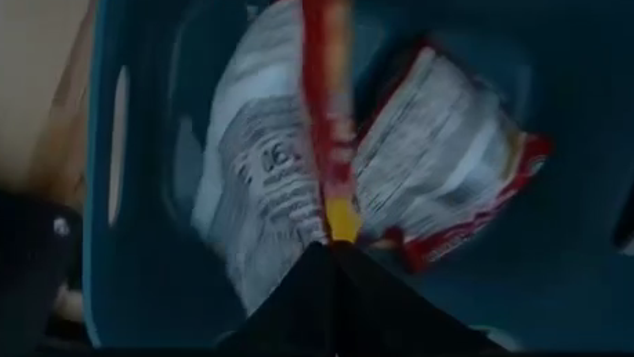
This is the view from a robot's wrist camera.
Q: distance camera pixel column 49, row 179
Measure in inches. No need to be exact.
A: Roughly 10 inches from the viewpoint.
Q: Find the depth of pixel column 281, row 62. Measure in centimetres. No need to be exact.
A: Estimated at 13 centimetres.
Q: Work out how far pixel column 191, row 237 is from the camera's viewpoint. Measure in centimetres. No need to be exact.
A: About 25 centimetres.
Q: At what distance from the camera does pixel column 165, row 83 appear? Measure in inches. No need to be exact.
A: 9 inches from the camera.
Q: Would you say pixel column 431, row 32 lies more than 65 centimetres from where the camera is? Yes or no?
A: no
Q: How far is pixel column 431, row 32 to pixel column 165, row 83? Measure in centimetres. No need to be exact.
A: Best guess: 15 centimetres.
